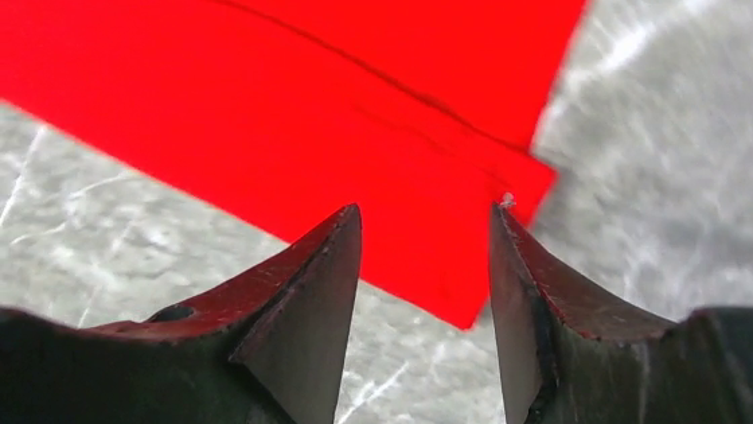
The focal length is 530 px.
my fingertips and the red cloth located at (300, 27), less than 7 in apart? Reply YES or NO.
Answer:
YES
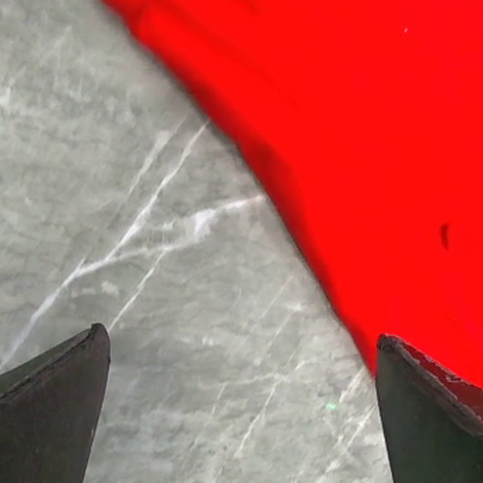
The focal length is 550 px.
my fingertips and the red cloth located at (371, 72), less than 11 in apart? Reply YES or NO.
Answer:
YES
